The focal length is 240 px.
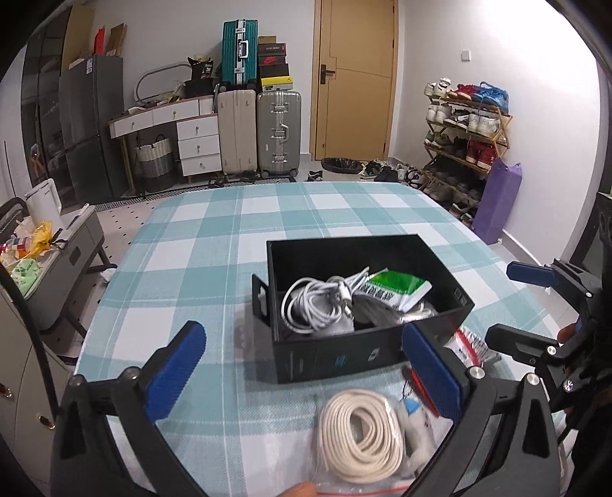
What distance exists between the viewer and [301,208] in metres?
0.459

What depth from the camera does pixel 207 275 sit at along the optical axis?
292 mm

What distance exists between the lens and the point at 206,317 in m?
0.237

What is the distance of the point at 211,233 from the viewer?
37.6 cm

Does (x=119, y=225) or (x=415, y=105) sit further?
(x=415, y=105)

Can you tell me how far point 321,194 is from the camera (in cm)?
52.2

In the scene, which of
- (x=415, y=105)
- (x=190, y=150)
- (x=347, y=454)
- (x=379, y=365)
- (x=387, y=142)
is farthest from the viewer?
(x=387, y=142)

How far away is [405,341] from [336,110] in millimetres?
2471

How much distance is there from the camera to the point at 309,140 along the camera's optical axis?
221.0 centimetres

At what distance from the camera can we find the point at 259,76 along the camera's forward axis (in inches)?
57.04

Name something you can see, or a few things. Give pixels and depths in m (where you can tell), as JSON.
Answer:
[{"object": "tan door", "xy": [354, 77], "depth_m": 1.835}, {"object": "teal suitcase", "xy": [239, 54]}, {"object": "black box", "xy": [329, 359], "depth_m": 0.165}, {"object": "woven basket", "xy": [155, 161], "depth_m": 1.523}, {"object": "shoe rack", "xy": [467, 134]}, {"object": "low grey cabinet", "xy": [73, 252]}]

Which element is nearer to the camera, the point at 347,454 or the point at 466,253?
the point at 347,454

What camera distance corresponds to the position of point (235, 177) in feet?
5.958

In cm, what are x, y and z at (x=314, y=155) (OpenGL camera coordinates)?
(10.8, 103.9, -232.1)

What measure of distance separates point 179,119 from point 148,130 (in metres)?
0.517

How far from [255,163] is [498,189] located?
5.783 feet

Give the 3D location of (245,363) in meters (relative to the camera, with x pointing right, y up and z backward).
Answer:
(-0.055, -0.102, -0.198)

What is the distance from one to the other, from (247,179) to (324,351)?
1.853 metres
